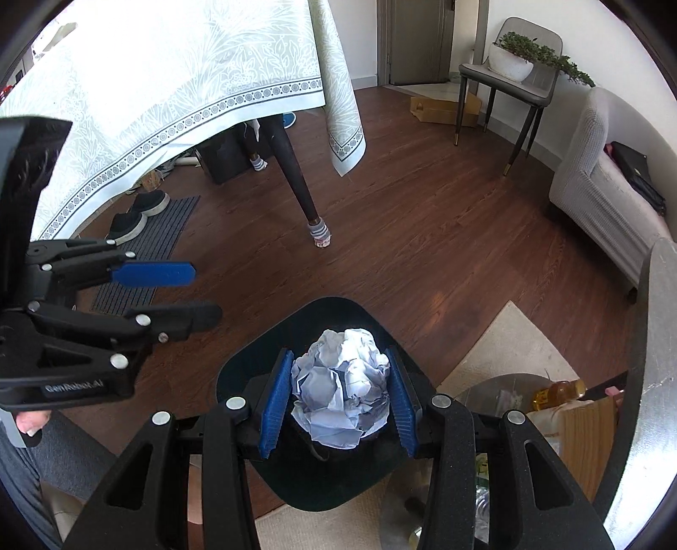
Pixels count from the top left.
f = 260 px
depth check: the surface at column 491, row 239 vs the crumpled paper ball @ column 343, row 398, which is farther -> surface at column 491, row 239
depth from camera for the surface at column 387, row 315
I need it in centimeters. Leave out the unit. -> 62.3
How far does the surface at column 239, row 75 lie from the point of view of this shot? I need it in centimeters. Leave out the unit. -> 25.4
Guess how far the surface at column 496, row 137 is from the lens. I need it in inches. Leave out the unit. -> 45.1
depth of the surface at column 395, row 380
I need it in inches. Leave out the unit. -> 3.6
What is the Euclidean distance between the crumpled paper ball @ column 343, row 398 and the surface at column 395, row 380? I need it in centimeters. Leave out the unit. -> 2.1
